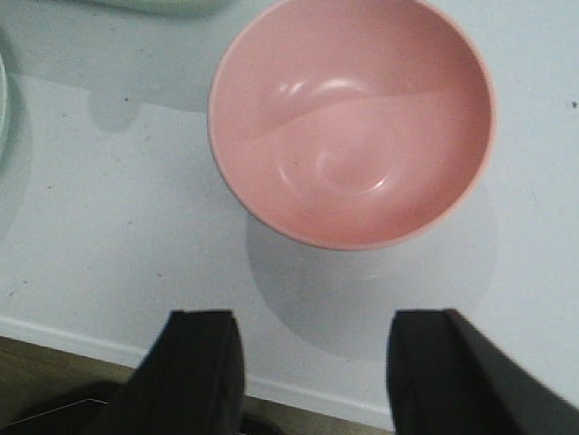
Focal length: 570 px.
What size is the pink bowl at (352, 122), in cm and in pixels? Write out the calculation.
Actual size: about 13.5 cm
Opposite edges: (253, 214), (448, 19)
Size in the image = sqrt((448 - 253)^2 + (214 - 19)^2) = 276 px
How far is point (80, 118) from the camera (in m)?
0.338
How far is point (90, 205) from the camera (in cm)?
32.5
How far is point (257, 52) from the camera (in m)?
0.290
